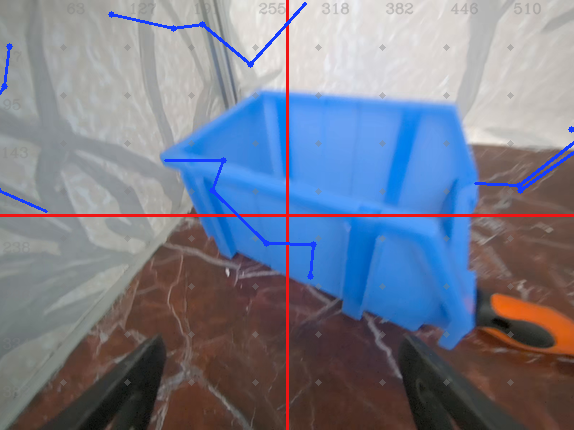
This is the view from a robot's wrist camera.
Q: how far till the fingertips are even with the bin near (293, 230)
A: 0.097 m
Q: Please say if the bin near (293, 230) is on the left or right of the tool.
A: Right
